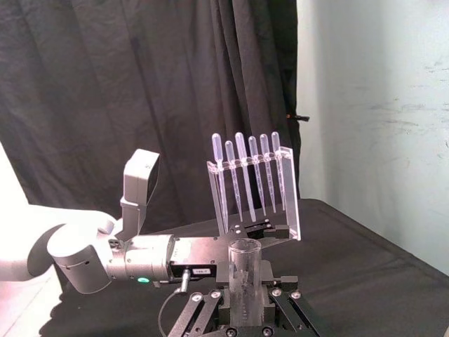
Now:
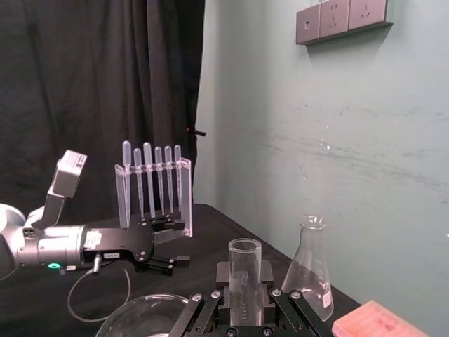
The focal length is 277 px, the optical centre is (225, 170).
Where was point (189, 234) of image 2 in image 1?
[297, 237]
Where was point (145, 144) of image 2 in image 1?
[237, 135]
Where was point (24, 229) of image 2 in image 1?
[109, 241]
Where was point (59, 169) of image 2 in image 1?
[125, 174]
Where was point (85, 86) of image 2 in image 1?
[182, 86]
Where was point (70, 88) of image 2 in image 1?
[169, 91]
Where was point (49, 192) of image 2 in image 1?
[122, 201]
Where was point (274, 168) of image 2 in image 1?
[403, 149]
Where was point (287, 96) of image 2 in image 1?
[418, 50]
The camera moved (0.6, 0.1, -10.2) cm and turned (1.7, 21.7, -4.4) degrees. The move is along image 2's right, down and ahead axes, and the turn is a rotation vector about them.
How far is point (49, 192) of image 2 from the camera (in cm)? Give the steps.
Match in image 1: (122, 201)
Lens distortion: small
With the camera's turn undone = (122, 201) rotated by (-1.7, -21.7, 4.4) degrees = (-29, 204)
Disparity in x = -29 - 49 = -78 px
Pixels from centre = -29 - 225 = -254 px
Depth = (focal length * move right - pixels from centre * move ahead) / disparity = (277 * 0.6 - (-254) * (-10.2)) / (-78) = (166.2 - 2590.8) / (-78) = -2424.6 / (-78) = 31.1 cm
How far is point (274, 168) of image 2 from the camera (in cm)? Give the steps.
Match in image 1: (403, 149)
Lens distortion: small
With the camera's turn undone = (403, 149) rotated by (-1.7, -21.7, 4.4) degrees = (280, 168)
Disparity in x = 280 - 274 = 6 px, too small to triangulate
Depth by eye ~ 101.3 cm
